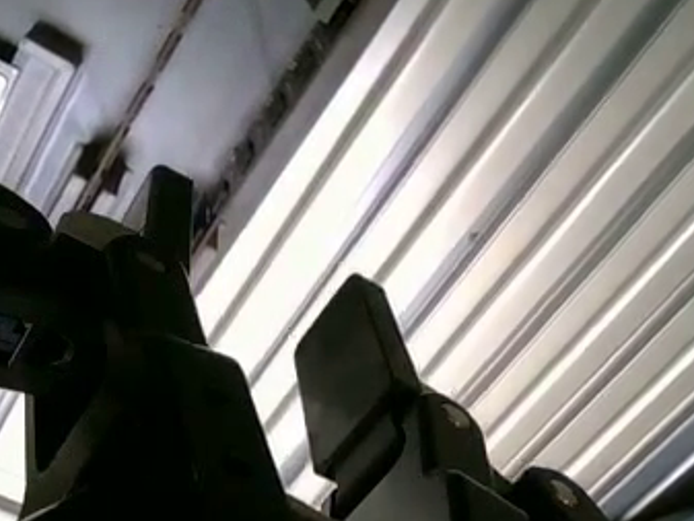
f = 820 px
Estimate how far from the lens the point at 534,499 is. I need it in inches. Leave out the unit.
4.6
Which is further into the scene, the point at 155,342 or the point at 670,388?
point at 670,388
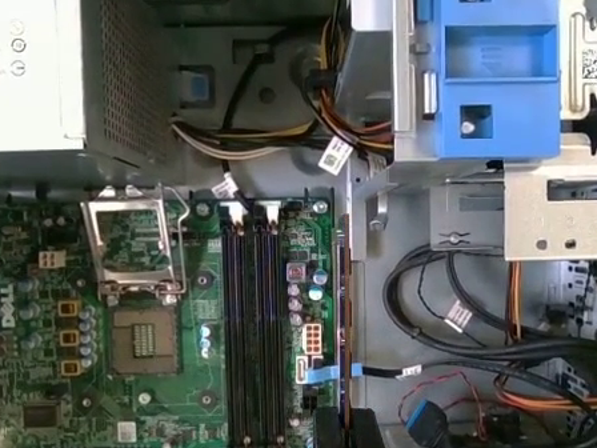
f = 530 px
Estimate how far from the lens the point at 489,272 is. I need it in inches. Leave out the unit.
13.2
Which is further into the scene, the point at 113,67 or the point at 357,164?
point at 357,164
